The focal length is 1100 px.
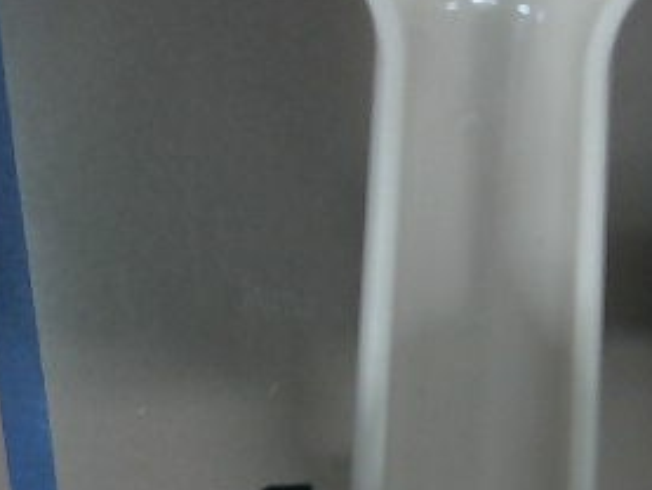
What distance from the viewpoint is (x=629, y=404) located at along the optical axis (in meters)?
0.216

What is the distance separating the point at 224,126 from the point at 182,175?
0.013 meters

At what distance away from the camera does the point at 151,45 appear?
213 millimetres

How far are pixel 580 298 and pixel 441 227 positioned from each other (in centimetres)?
2.2

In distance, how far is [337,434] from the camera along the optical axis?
22.4 cm

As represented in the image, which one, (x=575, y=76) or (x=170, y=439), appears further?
(x=170, y=439)

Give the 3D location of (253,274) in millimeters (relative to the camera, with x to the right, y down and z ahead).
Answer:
(-14, 6, 220)

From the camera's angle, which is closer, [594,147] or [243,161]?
[594,147]

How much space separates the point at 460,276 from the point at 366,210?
0.197 ft

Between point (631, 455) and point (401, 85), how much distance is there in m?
0.104

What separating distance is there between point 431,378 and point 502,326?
0.50 inches

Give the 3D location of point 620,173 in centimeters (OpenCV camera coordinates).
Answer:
(5.6, -1.4, 20.7)

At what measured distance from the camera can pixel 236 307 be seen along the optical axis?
22.1cm

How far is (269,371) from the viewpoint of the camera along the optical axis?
22.3 centimetres

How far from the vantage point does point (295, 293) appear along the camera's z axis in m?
0.219

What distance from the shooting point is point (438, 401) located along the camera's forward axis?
0.520 ft

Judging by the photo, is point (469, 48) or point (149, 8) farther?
point (149, 8)

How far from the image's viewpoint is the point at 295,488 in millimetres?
147

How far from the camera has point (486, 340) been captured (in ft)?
0.515

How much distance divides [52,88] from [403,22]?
0.087 metres

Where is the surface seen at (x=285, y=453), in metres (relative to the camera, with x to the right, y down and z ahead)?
(-0.008, 0.043, 0.226)
